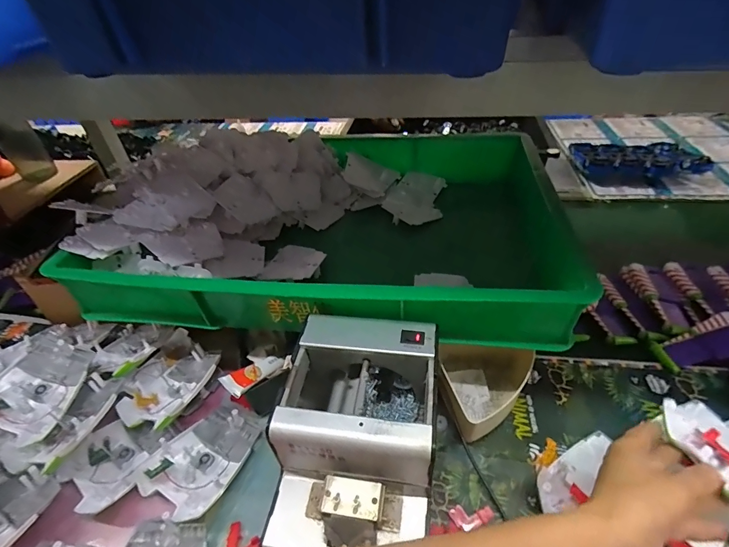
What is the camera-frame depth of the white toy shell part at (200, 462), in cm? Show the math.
Edge pixels: (262, 418), (172, 520)
True size across the line of sight: about 14.6 cm
Size in pixels = sqrt((262 - 172)^2 + (520 - 418)^2) = 136 px
Focal length: about 380 px
Depth = focal length * true size / size in pixels = 380 * 14.6 / 136 = 40.8 cm
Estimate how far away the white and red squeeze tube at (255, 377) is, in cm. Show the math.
Edge pixels: (225, 389), (290, 355)
True size across the line of sight: about 8.2 cm
Size in pixels = sqrt((290 - 225)^2 + (389 - 355)^2) = 73 px
Depth = focal length * true size / size in pixels = 380 * 8.2 / 73 = 42.7 cm
